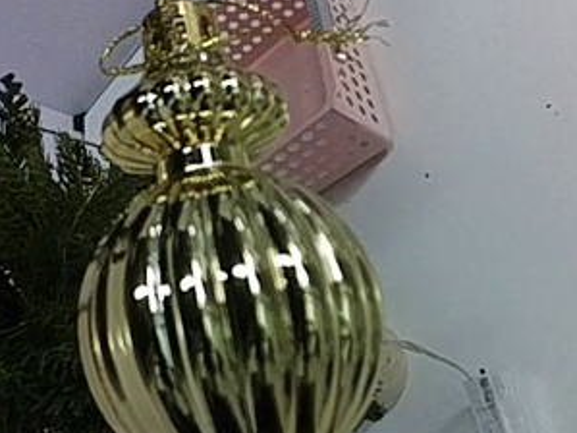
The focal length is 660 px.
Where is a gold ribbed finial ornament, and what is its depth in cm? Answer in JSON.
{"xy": [230, 308], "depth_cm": 6.7}
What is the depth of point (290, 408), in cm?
7.1
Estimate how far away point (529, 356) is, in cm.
40.2
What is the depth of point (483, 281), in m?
0.435
